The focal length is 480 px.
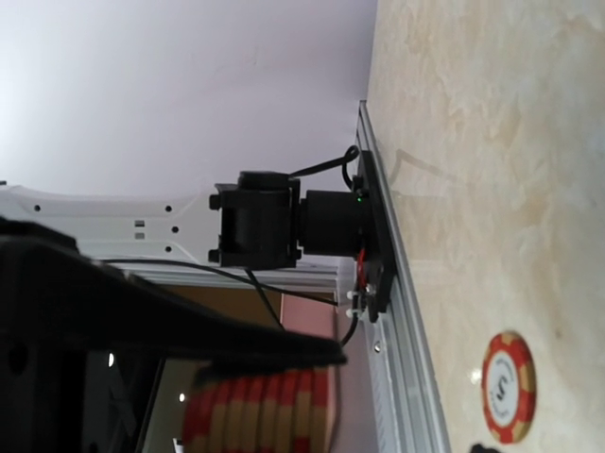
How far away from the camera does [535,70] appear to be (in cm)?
15.1

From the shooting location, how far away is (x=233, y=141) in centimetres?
66.2

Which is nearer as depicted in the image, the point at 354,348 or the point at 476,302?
the point at 476,302

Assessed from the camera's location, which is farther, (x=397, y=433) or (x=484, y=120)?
(x=397, y=433)

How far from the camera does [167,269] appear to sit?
74.6 centimetres

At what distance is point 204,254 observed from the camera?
0.405m

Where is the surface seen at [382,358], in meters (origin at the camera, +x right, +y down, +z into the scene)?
(0.066, 0.102, 0.365)

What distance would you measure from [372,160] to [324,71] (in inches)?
6.88

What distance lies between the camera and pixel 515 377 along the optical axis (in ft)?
0.493

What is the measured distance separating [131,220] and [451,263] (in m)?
0.262

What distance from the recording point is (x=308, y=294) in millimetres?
726

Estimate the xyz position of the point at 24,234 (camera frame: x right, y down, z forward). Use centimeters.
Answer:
(-7.4, 0.2, 12.0)

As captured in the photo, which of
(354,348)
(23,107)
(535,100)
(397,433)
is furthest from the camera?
(23,107)

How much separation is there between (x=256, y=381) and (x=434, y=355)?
17.5 centimetres

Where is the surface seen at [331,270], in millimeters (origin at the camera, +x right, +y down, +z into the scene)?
(52, 68, 754)

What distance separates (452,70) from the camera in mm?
243

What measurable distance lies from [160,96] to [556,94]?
0.563 meters

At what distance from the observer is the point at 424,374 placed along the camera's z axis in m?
0.262

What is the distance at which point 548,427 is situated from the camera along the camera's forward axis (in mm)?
130

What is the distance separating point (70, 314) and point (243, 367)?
0.040m

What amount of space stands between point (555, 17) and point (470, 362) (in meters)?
0.142

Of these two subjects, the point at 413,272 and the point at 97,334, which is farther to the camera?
the point at 413,272

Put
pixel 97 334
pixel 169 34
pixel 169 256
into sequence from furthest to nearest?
pixel 169 34 > pixel 169 256 > pixel 97 334
